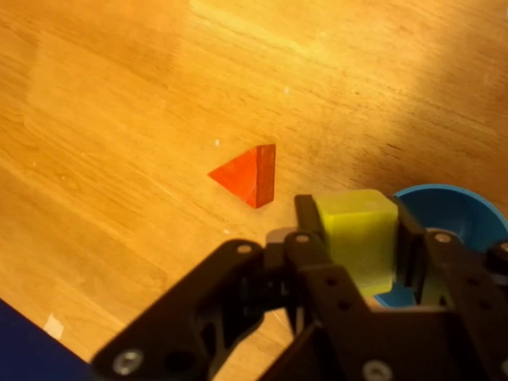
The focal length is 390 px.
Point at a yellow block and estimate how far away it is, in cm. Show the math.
Location: (361, 238)
Edges: (352, 190), (380, 293)
Span in the image = sqrt((380 - 352)**2 + (293 - 190)**2) = 107 px
Real span ~ 4.3 cm
Depth = focal length * real span / span in the image = 390 * 4.3 / 107 = 15.7 cm
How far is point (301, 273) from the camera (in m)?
0.10
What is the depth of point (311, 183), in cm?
30.7
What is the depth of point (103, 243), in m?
0.39
